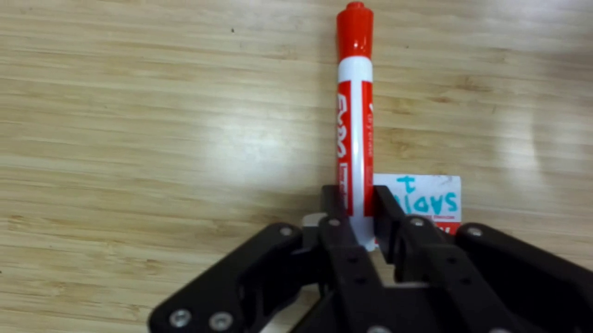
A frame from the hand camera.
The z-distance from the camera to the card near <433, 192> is 17.2 centimeters.
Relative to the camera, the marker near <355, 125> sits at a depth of 15.9 centimeters.
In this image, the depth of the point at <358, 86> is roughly 15.9 centimeters.
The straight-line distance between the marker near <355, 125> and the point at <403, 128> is 3.1 centimeters.
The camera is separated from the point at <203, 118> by 17.5 centimeters.
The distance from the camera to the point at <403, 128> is 17.4 centimeters.
